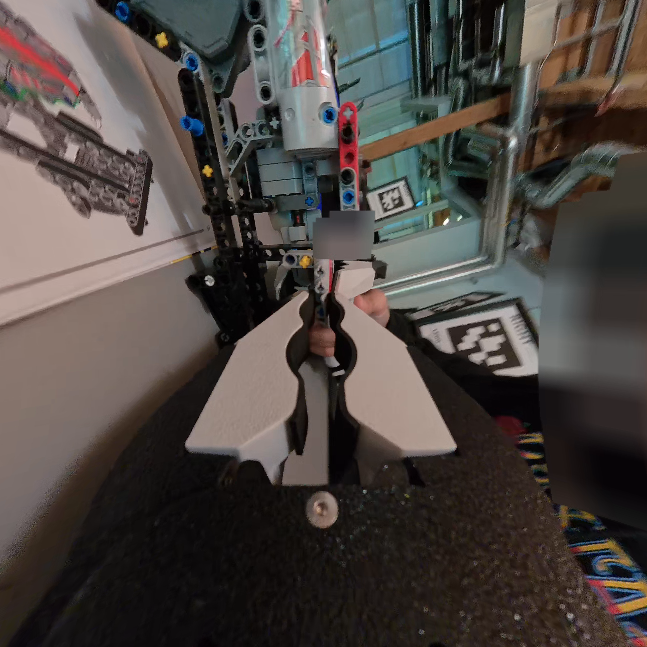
Check the photo: how much farther is the spot at (136, 189) than the spot at (65, 299)?
(a) 3.7 cm (b) 1.7 cm
=> a
I need to know which is nearer the camera, the spot at (472, 252) or the spot at (93, 51).
(a) the spot at (93, 51) (b) the spot at (472, 252)
=> a
Work out whether the spot at (210, 416) or the spot at (458, 191) is the more distant one.
(a) the spot at (458, 191) (b) the spot at (210, 416)
=> a
What's the distance from my viewpoint to the spot at (487, 41)?
(a) 373.7 cm (b) 763.1 cm
=> a
Give me the direct distance from the spot at (93, 51) to the spot at (210, 416).
(a) 16.1 cm (b) 8.1 cm
=> a
